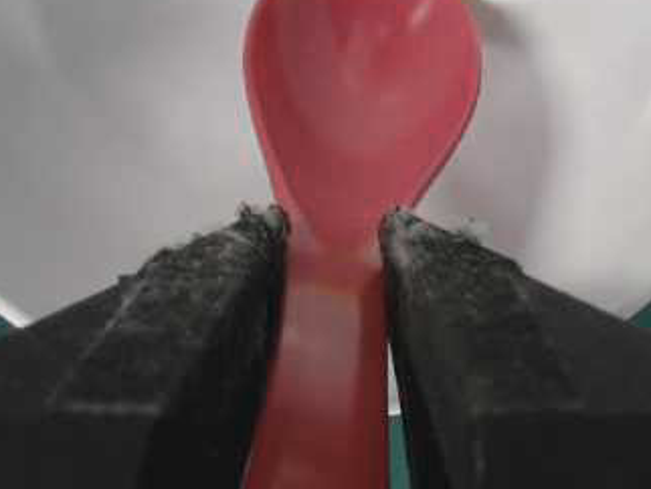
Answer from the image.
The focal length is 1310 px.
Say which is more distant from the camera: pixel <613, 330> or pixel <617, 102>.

pixel <617, 102>

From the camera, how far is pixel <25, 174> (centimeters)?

21.2 centimetres

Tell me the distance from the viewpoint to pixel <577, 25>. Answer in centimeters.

22.3 centimetres

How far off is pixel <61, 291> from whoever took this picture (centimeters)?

19.8 centimetres

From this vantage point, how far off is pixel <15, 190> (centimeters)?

20.8 centimetres

